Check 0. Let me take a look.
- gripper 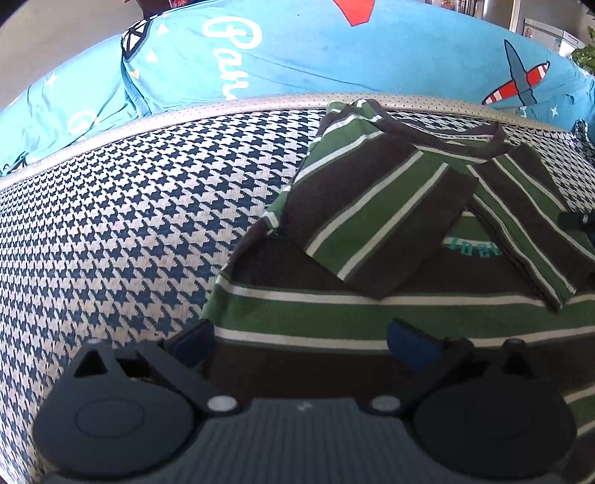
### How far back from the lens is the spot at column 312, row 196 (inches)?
8.3

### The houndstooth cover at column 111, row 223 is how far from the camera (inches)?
9.3

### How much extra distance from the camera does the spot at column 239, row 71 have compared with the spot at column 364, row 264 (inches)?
4.9

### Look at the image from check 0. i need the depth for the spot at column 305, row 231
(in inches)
7.9

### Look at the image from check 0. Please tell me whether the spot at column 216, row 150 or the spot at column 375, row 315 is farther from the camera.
spot at column 216, row 150

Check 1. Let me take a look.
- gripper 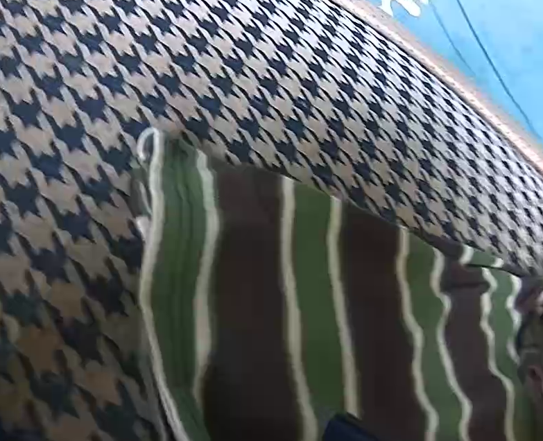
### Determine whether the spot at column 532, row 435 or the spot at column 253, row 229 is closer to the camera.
spot at column 253, row 229

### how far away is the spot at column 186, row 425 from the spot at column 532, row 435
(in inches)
9.1

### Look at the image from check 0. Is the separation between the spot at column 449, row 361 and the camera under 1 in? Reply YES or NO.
NO

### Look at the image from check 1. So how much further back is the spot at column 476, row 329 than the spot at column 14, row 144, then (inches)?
3.4

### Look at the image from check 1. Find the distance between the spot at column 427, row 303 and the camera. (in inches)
10.8

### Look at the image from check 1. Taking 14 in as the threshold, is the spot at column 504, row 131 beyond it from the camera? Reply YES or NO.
YES

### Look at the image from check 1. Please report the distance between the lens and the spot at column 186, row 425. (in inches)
6.3

